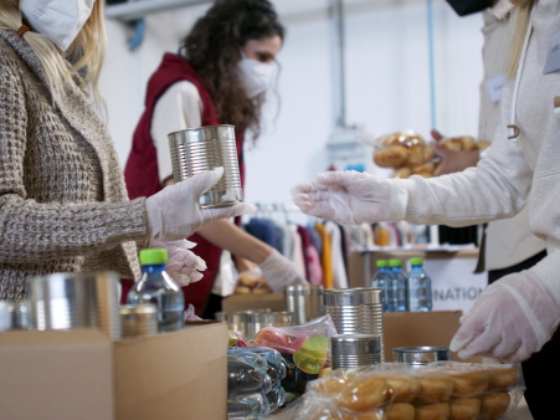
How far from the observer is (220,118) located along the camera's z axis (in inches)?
107

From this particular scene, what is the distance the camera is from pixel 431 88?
18.4ft

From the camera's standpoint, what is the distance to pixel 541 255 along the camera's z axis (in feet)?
7.06

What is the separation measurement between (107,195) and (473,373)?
2.47ft

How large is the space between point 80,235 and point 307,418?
0.46 m

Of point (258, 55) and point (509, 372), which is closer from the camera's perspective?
point (509, 372)

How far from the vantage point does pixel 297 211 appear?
559cm

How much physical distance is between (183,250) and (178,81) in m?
1.06

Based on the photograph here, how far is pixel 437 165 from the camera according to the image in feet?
8.99

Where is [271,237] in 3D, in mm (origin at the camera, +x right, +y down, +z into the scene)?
(-57, 181, 4649)

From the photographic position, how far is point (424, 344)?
1.71 meters

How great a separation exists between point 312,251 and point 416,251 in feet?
5.35

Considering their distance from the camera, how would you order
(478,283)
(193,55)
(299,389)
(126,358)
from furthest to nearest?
(478,283) > (193,55) > (299,389) > (126,358)

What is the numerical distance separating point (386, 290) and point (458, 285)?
1.09 meters

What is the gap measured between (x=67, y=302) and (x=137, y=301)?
166 millimetres

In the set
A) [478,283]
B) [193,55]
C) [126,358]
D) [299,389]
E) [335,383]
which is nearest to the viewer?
[126,358]

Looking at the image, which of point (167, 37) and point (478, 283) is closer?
point (478, 283)

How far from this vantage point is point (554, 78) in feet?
4.12

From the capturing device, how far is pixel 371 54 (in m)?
5.83

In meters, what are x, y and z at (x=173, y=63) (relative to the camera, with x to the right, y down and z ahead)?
(-0.38, -0.52, 2.56)

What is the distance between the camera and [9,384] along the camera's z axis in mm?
719

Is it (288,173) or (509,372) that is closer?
(509,372)

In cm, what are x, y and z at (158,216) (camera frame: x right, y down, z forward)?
(-20, 1, 118)
